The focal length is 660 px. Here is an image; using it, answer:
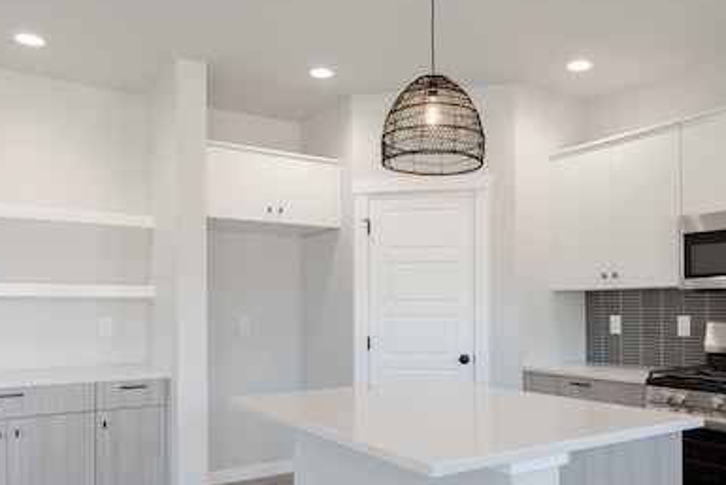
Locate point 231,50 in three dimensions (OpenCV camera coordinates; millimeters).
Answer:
(-734, -1069, 3864)

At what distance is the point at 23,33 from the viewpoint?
3646 millimetres

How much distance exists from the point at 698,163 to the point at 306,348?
2.95 metres

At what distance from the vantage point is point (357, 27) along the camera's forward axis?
3.55m

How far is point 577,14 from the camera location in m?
3.33

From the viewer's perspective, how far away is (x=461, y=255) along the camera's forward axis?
14.0 feet

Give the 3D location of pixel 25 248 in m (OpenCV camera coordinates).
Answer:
(-2.05, 0.05, 4.15)

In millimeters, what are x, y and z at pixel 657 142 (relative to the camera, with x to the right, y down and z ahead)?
(1688, -567, 3752)

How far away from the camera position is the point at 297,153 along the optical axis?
16.2 feet

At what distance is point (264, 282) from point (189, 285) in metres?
1.14

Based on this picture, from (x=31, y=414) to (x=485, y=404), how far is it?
252 cm

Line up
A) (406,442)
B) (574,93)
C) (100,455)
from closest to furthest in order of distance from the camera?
(406,442)
(100,455)
(574,93)

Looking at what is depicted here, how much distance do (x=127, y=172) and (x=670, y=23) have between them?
3391mm

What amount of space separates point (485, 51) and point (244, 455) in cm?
319

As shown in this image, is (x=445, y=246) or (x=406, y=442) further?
(x=445, y=246)

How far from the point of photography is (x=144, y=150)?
4.58 meters

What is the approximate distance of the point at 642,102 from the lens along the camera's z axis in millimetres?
4272

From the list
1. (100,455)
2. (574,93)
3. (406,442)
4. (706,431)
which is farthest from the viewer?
(574,93)

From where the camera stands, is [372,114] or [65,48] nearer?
[65,48]

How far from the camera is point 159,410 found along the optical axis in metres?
3.87

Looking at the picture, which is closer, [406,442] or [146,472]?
[406,442]

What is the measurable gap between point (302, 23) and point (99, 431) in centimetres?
247

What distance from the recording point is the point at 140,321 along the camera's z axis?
14.6ft
